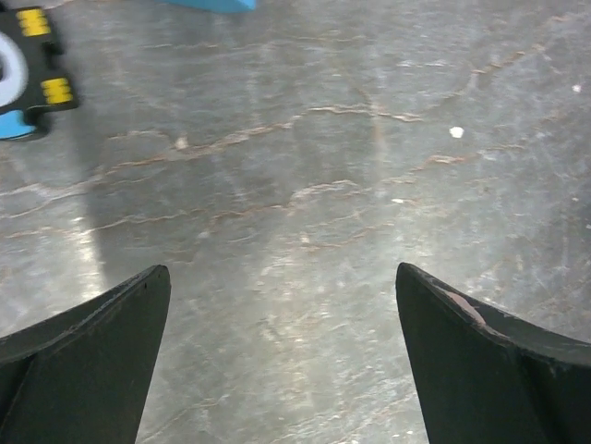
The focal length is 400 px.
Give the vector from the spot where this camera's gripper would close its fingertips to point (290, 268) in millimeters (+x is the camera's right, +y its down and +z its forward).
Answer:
(3, 6, 66)

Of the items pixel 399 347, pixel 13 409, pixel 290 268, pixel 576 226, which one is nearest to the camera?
pixel 13 409

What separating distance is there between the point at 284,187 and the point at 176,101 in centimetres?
6.7

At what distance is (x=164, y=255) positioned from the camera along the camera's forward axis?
7.59 inches

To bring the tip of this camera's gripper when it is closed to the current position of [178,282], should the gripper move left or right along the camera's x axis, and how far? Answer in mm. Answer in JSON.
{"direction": "left", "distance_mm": 53}

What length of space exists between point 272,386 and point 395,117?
0.164 m

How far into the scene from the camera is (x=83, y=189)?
0.579ft

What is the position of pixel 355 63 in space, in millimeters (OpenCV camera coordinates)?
(32, -83, 210)

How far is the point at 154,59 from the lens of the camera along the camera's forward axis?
17.8cm

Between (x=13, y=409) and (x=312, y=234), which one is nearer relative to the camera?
(x=13, y=409)

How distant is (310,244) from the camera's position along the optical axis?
0.217 meters

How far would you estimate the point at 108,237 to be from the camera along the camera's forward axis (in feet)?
0.600

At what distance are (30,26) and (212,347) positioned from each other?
0.531 ft

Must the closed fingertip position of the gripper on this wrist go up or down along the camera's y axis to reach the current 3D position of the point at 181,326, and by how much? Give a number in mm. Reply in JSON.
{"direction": "down", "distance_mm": 34}

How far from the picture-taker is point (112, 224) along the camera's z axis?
18.3 cm

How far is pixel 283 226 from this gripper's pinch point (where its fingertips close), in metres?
0.064

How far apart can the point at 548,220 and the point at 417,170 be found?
0.369ft

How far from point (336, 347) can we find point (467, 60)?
18.3 cm

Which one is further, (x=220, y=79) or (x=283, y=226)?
(x=283, y=226)

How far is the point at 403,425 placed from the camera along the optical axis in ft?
0.847

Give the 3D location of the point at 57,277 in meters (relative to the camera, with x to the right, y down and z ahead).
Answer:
(-0.109, 0.026, 0.178)

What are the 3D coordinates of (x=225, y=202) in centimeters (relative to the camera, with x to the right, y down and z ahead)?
(-3.5, -1.0, 19.8)

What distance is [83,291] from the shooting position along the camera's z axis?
7.20 inches

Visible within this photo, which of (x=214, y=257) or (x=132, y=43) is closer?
(x=132, y=43)

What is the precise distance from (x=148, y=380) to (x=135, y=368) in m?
0.014

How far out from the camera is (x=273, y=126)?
0.201m

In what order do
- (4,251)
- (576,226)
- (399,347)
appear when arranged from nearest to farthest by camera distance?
(4,251) → (399,347) → (576,226)
